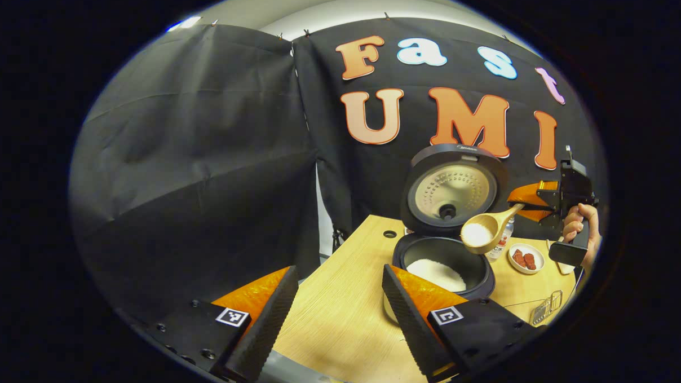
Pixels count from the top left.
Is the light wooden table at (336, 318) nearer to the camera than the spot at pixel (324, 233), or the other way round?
The light wooden table at (336, 318), it seems.
